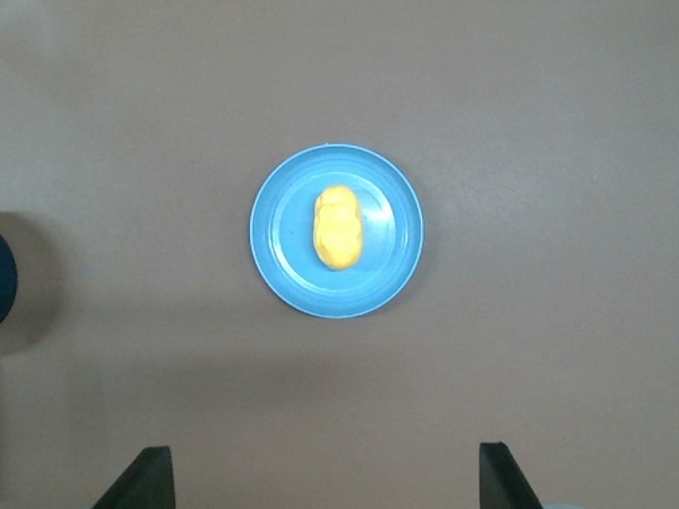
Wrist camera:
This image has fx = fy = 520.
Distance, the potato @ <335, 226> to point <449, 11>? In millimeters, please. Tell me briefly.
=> Best guess: 284 millimeters.
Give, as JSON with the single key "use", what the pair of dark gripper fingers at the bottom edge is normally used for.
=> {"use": "grasping and holding objects"}
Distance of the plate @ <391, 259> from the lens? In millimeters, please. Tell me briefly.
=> Close to 599 millimeters.
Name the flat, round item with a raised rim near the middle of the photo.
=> A plate
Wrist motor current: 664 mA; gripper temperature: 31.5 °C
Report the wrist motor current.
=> The wrist motor current is 664 mA.
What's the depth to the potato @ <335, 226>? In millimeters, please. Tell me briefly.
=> Depth: 559 millimeters.
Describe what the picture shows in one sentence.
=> A lumpy yellow object sits on a round blue plate on a plain grey-brown surface, with two dark gripper fingers at the bottom edge.
